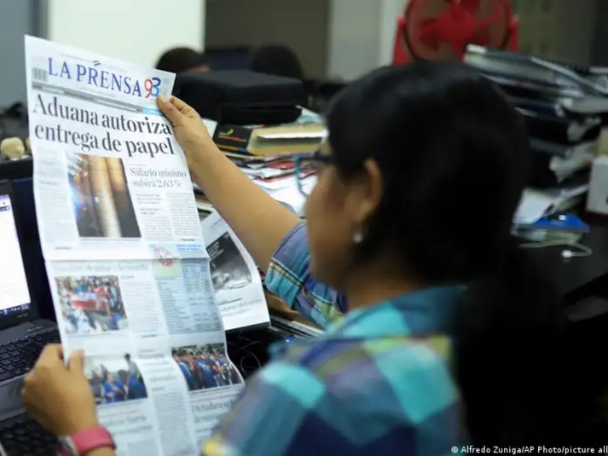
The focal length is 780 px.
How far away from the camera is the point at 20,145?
1.32 meters

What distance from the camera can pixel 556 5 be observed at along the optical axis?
430 centimetres

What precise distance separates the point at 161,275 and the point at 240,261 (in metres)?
0.31

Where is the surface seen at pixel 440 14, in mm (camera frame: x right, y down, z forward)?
(414, -647, 2377)

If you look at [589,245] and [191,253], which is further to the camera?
[589,245]

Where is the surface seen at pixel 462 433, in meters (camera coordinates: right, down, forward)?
(0.16, 0.20, 0.78)

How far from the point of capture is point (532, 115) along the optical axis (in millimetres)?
2093

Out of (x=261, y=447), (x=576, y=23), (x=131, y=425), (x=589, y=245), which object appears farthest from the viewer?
(x=576, y=23)

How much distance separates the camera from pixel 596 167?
2.14 meters

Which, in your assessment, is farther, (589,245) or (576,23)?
(576,23)

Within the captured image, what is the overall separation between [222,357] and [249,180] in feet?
1.12

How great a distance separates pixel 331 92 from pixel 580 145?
1257 millimetres

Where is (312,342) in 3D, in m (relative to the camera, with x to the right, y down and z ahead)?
(0.01, 0.11, 0.78)

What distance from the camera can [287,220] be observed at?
126 cm

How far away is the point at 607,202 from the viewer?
2149mm

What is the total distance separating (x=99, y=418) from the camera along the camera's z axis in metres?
0.89

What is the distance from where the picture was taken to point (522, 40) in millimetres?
4264

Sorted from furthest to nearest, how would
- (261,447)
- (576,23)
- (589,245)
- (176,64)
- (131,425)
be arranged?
(576,23), (176,64), (589,245), (131,425), (261,447)

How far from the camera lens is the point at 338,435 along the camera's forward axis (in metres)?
0.71

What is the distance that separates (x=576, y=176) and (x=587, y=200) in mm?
73

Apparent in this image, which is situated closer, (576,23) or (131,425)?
(131,425)

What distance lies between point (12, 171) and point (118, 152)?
1.05 ft

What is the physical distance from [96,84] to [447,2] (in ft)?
5.17
